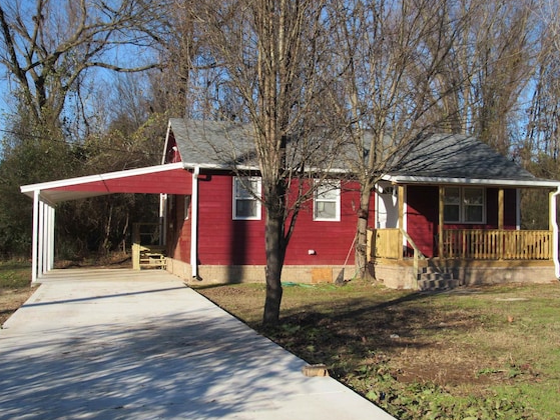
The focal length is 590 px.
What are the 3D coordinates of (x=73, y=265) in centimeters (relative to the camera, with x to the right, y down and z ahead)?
(-814, 219, 2350)

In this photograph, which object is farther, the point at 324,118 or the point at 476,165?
the point at 476,165

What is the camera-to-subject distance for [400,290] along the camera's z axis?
14704 millimetres

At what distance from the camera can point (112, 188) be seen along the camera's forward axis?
1581 centimetres

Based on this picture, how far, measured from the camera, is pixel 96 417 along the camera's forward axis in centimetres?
480

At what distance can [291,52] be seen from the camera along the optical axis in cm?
822

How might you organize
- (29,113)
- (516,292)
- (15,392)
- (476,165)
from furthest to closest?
(29,113) > (476,165) > (516,292) > (15,392)

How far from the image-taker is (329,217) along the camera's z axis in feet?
57.2

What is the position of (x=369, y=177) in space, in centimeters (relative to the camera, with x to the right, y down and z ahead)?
(234, -85, 1549)

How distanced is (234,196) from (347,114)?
6.48 m

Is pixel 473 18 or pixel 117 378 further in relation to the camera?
pixel 473 18

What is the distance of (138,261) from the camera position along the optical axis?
67.2ft

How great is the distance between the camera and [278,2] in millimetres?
8176

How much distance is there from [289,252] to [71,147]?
44.7ft

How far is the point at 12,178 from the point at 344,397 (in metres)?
22.1

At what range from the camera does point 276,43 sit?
325 inches

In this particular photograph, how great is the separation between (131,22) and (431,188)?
19.5 meters

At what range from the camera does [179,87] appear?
9.65 m

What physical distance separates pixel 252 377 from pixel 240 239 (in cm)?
1062

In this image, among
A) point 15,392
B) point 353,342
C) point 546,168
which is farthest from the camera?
point 546,168

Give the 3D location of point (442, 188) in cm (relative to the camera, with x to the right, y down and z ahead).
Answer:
(450, -60, 1636)

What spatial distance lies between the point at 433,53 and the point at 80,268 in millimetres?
14375
